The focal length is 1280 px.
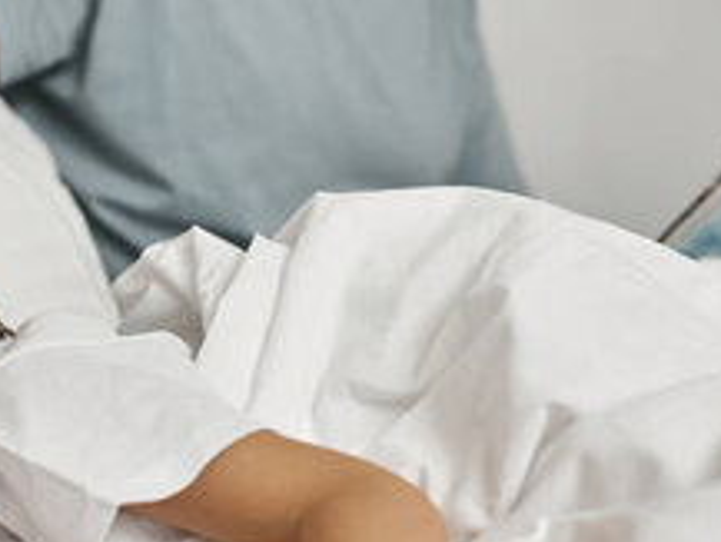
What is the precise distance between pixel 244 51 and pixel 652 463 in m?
0.89

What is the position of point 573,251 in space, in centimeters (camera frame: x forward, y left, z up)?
(81, -12, 1)

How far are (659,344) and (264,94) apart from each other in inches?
30.3

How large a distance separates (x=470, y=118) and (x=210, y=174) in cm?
49

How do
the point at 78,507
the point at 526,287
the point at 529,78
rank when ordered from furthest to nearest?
1. the point at 529,78
2. the point at 526,287
3. the point at 78,507

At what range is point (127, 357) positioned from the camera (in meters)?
0.69

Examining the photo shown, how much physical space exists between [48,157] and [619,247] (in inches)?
23.8

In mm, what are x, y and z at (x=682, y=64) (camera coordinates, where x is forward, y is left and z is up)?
(2246, -512, 335)

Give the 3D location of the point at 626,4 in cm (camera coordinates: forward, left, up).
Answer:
(224, -42, 43)

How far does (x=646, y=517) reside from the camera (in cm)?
59

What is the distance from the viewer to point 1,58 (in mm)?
1230

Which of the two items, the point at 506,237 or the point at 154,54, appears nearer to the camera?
the point at 506,237

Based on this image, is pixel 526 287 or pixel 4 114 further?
pixel 4 114

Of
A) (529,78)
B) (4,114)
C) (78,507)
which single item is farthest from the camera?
(529,78)

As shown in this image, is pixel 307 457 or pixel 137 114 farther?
pixel 137 114

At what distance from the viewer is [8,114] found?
1.22 metres

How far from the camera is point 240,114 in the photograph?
1426 millimetres

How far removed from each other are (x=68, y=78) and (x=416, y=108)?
0.45 metres

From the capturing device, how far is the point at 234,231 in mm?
1380

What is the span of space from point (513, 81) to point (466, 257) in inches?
55.6

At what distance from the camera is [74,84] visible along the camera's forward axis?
4.43 ft

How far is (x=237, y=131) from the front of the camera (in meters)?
1.42

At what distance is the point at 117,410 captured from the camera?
2.14 feet
